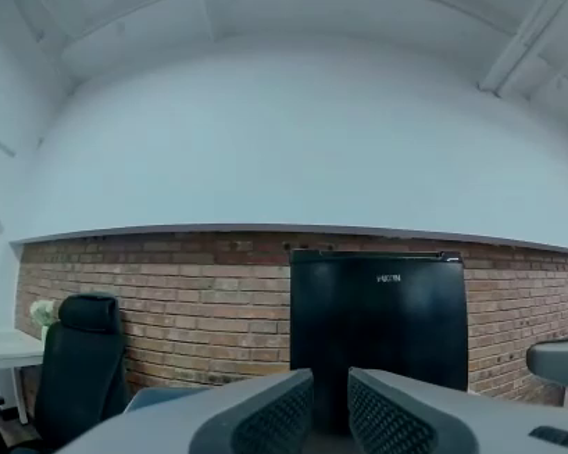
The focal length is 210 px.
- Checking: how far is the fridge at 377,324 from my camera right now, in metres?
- Approx. 0.369 metres.
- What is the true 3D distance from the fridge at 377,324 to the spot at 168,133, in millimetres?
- Approx. 1361 millimetres.
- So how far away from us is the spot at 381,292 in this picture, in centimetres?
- Approx. 39.1 centimetres.
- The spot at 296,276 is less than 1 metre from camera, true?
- Yes.
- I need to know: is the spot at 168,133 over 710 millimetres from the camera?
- Yes.
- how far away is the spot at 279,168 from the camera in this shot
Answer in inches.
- Approx. 38.0 inches.
